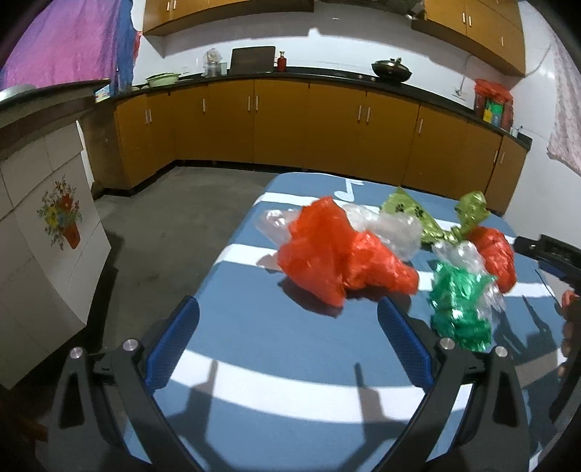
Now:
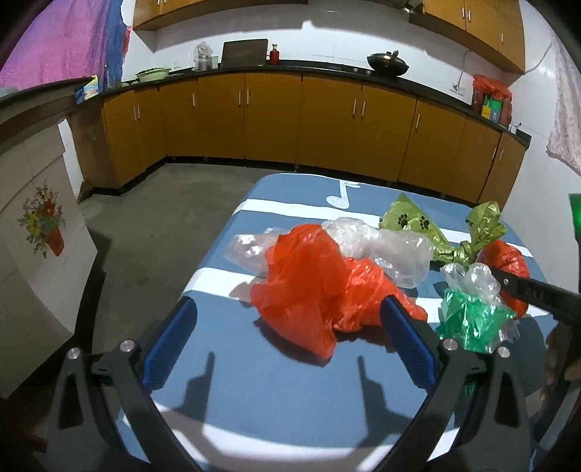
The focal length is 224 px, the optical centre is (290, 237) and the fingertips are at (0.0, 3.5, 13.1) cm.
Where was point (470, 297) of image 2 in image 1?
[458, 268]
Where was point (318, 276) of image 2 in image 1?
[332, 236]
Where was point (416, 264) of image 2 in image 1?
[409, 238]
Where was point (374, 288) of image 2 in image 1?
[374, 252]
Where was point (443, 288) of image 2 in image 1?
[435, 263]
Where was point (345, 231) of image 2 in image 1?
[350, 213]
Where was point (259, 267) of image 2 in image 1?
[282, 240]
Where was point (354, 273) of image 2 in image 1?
[358, 239]
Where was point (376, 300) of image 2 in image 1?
[376, 261]
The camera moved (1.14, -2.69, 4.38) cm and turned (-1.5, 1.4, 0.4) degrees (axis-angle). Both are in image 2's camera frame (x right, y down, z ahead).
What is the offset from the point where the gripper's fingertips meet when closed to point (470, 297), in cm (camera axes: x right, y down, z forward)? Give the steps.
In image 1: (458, 268)
Lens distortion: too large to triangulate
Estimated depth ≈ 14.4 cm
Right of the camera ≈ 16.0 cm
Down from the camera ≈ 5.3 cm
Offset = (right, down, depth) − fingertips = (16.0, 5.3, 14.4) − (0.0, 3.5, 13.1) = (16.0, 1.8, 1.3) cm
Between the fingers? no
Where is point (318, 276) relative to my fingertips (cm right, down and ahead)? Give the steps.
In image 1: (332, 236)
Lens distortion: small
Corrected for the turn = (332, 236) rotated by (1.5, -1.4, -0.4) degrees = (326, 230)
Parallax in y = 230 − 276 = -46 px
Pixels from centre = 230 − 237 = -7 px
Depth = (focal length × move down − pixels from centre × move ahead) ÷ parallax = (224 × (-2.69) − (-7) × 4.38) ÷ (-46) = (-602.56 − (-30.66)) ÷ (-46) = -571.9 ÷ (-46) = 12.4 cm
Right of the camera = (x − centre x) × depth ÷ focal length = (318 − 290) × 12.4 ÷ 224 = 1.6 cm
Down from the camera = (y − centre y) × depth ÷ focal length = (276 − 237) × 12.4 ÷ 224 = 2.2 cm
Offset = (right, down, depth) − fingertips = (1.6, 2.2, 12.4) − (0.0, 3.5, 13.1) = (1.6, -1.3, -0.7) cm
Between the fingers? maybe
